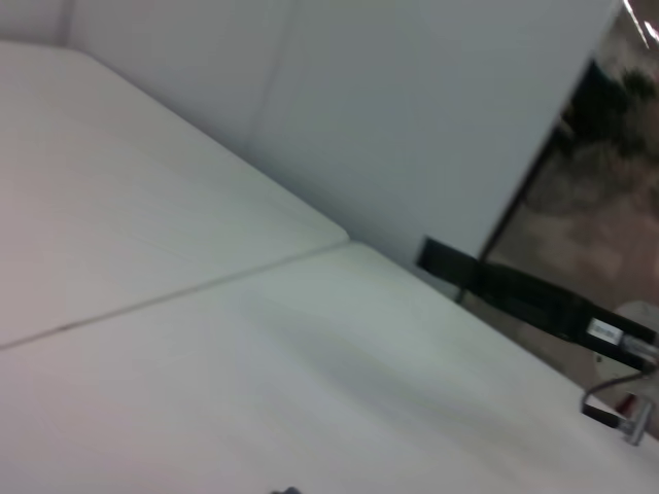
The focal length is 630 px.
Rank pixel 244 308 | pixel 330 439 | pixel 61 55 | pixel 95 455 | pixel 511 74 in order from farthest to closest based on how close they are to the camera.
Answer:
pixel 61 55 → pixel 511 74 → pixel 244 308 → pixel 330 439 → pixel 95 455

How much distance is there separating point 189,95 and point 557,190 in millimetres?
1741

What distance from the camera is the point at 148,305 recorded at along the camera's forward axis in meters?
0.530

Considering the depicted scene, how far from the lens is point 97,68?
3.406 ft

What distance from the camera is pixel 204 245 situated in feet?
2.166

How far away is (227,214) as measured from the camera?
750 millimetres

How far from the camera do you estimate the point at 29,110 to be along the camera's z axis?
2.555 ft

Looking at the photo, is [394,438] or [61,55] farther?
[61,55]

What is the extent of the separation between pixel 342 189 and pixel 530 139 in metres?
0.265

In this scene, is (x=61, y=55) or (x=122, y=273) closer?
(x=122, y=273)

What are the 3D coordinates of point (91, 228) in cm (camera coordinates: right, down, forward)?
(-21.9, -2.0, 59.8)

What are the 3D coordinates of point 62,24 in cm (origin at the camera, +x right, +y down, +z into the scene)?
(-43.4, -37.8, 105.8)

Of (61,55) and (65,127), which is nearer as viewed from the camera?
(65,127)

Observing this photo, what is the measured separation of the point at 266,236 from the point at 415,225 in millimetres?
235

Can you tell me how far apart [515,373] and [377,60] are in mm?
440

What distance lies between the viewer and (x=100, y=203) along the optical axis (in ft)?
2.132

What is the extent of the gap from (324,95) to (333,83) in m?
0.020

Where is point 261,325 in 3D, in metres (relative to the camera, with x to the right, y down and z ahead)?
(-0.056, 0.069, 0.573)

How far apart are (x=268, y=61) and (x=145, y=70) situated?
0.234 metres

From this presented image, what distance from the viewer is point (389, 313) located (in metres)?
0.699

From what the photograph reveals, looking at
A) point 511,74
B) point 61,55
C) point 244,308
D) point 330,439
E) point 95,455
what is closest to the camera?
point 95,455

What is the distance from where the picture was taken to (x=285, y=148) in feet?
3.072

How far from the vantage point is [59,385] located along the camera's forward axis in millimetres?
415
